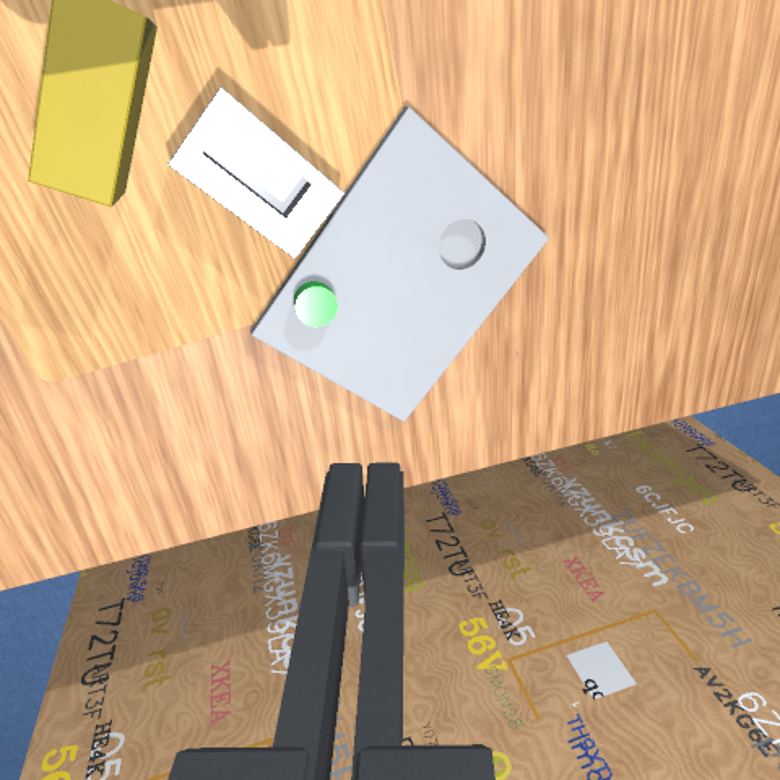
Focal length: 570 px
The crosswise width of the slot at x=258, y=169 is 21mm.
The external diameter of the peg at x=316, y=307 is 23mm.
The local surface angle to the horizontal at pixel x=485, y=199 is 0°.
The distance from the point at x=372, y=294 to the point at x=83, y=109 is 157mm.
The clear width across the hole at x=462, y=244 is 29mm.
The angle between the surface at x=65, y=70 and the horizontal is 0°.
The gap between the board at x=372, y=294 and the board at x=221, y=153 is 4mm.
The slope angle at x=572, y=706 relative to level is 90°.
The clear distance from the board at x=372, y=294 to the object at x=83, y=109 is 86mm.
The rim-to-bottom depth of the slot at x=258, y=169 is 16mm.
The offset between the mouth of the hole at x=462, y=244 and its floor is 6mm.
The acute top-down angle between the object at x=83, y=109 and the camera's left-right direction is 69°.
